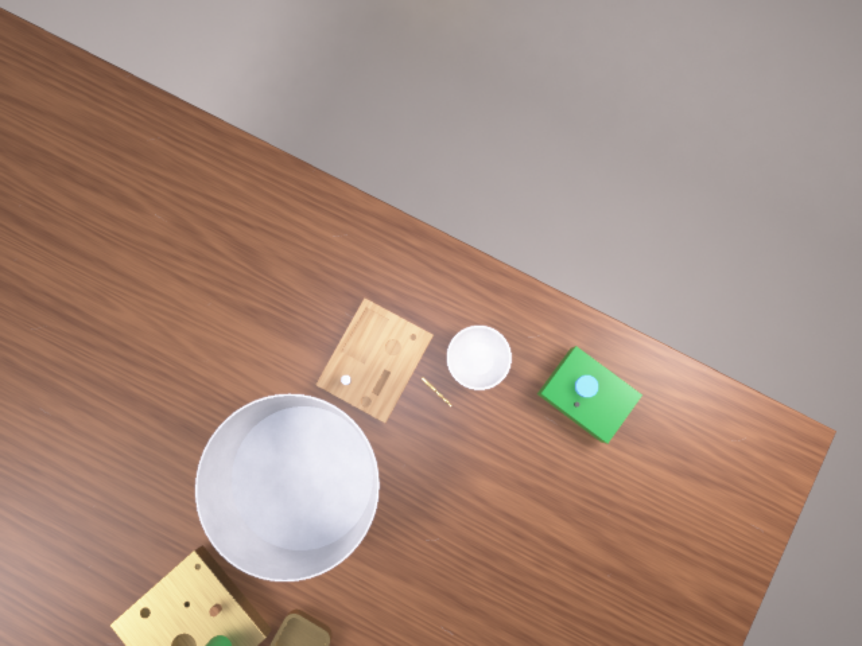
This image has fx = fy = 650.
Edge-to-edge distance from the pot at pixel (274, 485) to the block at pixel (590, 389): 262 mm
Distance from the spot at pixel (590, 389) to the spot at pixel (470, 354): 188 mm
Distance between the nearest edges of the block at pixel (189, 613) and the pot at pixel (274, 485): 60 mm
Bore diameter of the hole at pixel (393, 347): 25 mm
